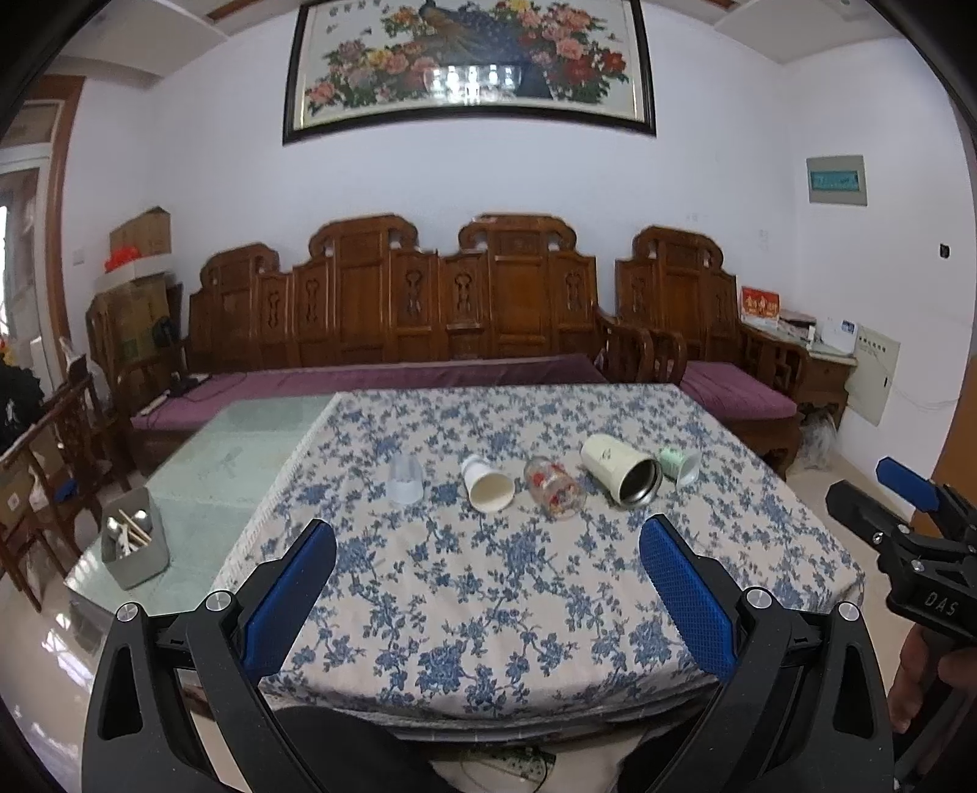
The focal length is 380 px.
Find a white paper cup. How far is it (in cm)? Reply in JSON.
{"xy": [490, 488], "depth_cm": 55.9}
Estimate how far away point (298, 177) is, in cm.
138.1
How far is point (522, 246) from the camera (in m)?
1.547
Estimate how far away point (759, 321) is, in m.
1.591
